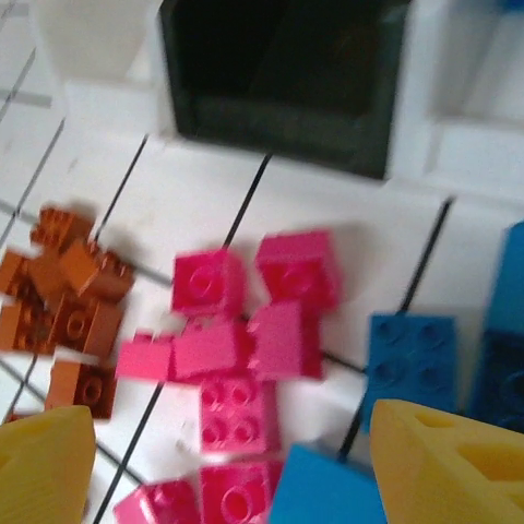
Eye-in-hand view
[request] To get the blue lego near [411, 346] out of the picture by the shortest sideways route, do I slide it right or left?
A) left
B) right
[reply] B
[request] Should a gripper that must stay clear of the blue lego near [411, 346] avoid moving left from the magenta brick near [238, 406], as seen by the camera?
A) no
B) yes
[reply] A
